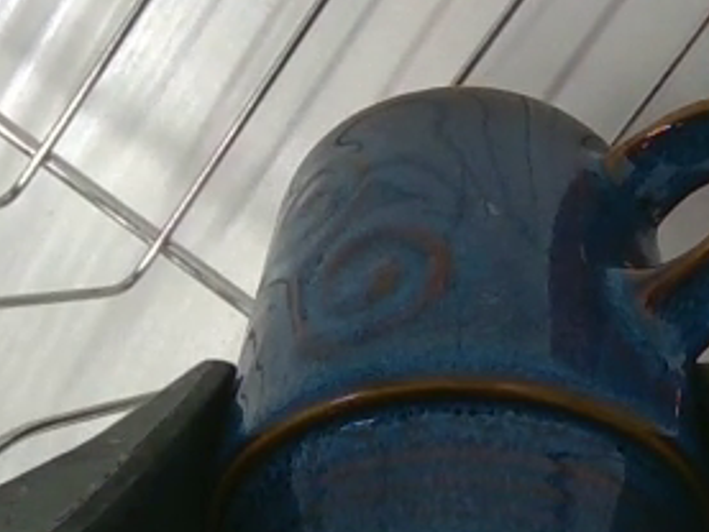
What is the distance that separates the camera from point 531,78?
0.210 m

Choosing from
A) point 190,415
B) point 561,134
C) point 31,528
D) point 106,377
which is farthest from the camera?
point 106,377

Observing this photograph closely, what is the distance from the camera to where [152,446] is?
0.111m

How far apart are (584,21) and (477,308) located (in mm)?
112

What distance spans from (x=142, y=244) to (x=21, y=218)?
30mm

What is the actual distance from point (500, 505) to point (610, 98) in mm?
127

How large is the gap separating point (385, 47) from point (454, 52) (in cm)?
1.5

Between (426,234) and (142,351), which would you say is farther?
(142,351)

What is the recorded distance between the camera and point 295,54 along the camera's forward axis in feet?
0.725

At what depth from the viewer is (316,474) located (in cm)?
10.8

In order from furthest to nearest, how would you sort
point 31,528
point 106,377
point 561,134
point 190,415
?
point 106,377, point 561,134, point 190,415, point 31,528

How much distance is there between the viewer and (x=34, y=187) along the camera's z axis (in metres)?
0.239

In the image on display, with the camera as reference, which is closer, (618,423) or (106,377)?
(618,423)

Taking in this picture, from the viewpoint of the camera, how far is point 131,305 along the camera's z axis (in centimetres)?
23.7

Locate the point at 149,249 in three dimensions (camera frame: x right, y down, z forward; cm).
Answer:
(-4.5, -0.4, 23.4)

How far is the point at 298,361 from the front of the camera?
0.118m

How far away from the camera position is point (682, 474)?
109 mm

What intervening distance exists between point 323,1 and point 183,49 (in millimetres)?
34

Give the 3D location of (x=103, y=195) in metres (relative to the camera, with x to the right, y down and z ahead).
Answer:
(-0.055, -0.016, 0.232)

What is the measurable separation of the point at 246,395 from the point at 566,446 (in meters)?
0.040

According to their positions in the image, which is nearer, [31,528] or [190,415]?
[31,528]

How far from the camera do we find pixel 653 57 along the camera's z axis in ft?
0.665

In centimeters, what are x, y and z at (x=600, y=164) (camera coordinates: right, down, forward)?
(3.6, -1.5, 14.3)
